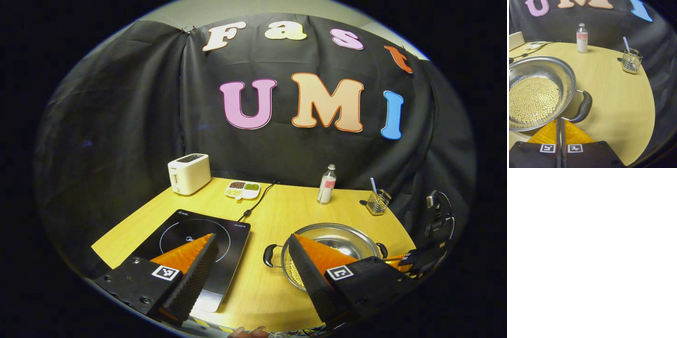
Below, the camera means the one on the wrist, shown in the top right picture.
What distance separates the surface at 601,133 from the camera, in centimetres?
18.5 cm
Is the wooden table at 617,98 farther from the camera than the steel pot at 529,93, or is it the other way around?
the wooden table
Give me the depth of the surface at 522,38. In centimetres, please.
47.5 cm
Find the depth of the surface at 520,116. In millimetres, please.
147 mm
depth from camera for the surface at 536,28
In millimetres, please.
483 mm
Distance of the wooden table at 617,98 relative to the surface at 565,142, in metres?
0.225 m
